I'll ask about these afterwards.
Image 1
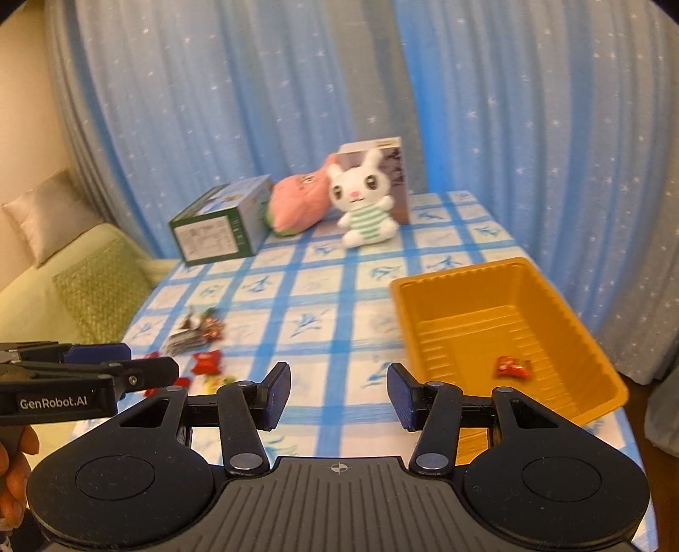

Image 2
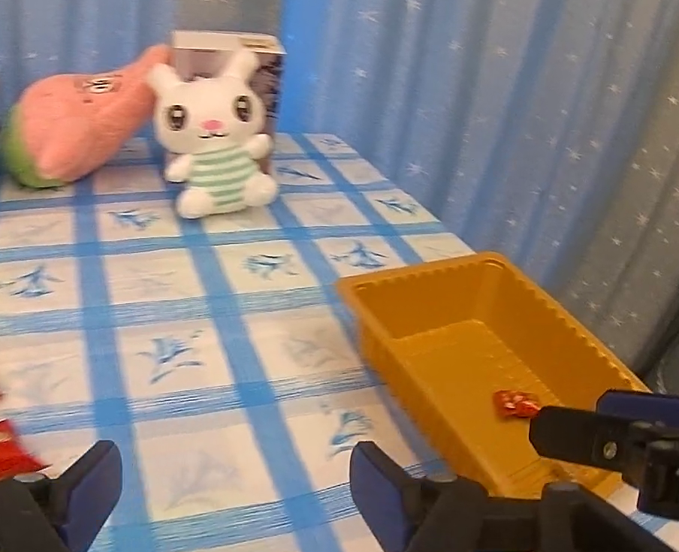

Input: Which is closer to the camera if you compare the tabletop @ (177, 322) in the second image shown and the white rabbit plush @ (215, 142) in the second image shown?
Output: The tabletop
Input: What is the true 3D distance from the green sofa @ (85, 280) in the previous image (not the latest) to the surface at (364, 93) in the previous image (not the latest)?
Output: About 122.9 centimetres
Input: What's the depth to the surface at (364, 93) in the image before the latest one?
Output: About 68.1 centimetres
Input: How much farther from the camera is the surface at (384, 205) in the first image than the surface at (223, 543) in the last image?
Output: 27.8 centimetres
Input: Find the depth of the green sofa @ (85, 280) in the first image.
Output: About 100.3 centimetres
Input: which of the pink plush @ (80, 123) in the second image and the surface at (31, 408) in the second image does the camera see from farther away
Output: The pink plush @ (80, 123) in the second image
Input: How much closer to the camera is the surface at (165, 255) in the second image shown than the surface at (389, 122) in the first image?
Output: 16.6 centimetres
